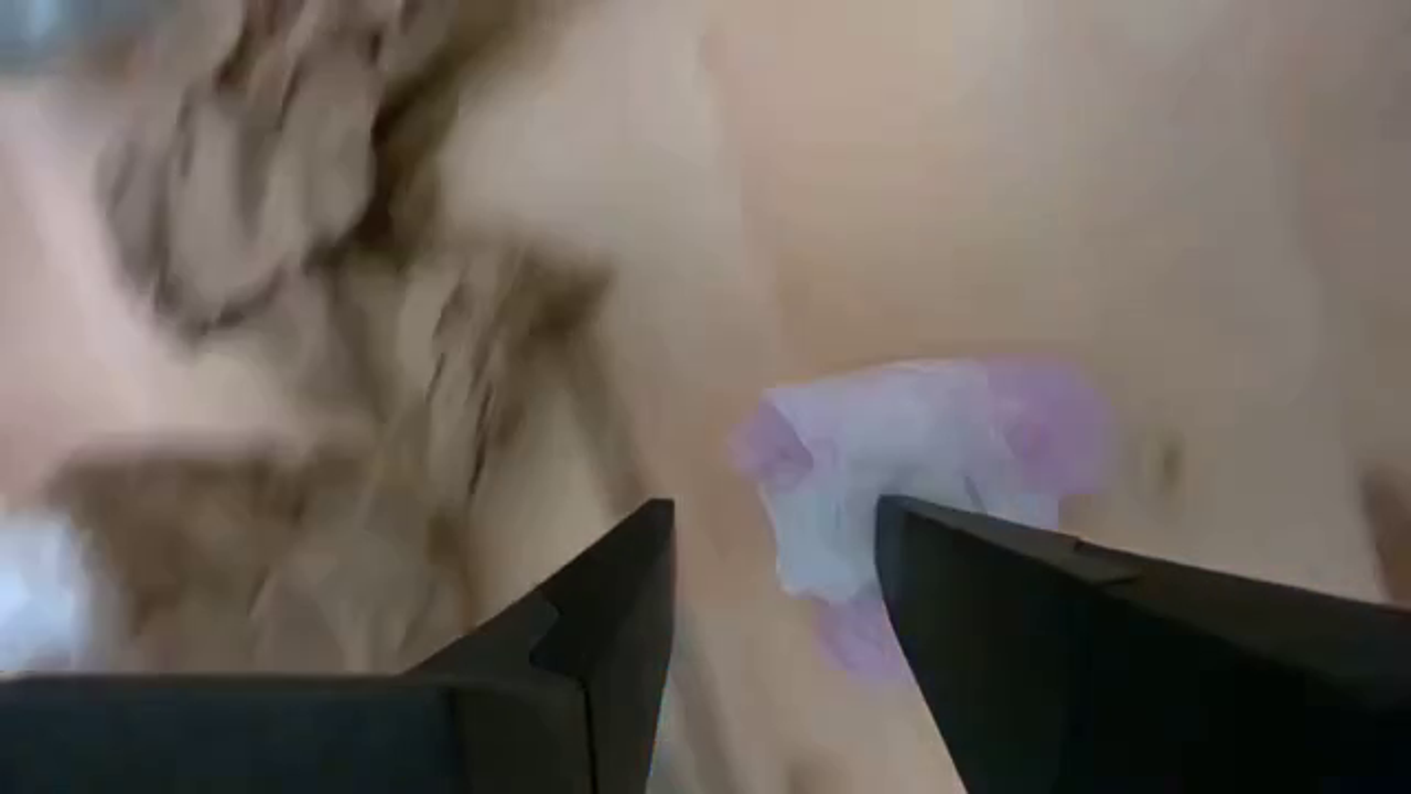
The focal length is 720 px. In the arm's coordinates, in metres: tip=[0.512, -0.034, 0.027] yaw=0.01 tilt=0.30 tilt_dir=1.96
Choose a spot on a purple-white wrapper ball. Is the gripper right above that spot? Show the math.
Purple-white wrapper ball: pixel (927, 477)
Going straight down, the gripper lands at: (779, 496)
Gap right in the image ≈ 0.025 m
Gap up in the image ≈ 0.005 m
Image right, in the arm's axes = (cos(yaw), sin(yaw)) = (cos(0.01), sin(0.01)) = (1.000, 0.010)
Image up, in the arm's axes = (-sin(yaw), cos(yaw)) = (-0.010, 1.000)
Move = gap right × image right + gap up × image up = 0.025 × (1.000, 0.010) + 0.005 × (-0.010, 1.000) = (0.025, 0.005) m
New position = tip + move = (0.512, -0.034) + (0.025, 0.005) = (0.537, -0.029) m
Distance to move = √(0.025² + 0.005²) = 0.025 m
Lined up (within 0.02 m)? 0.025 ≥ 0.02, so no
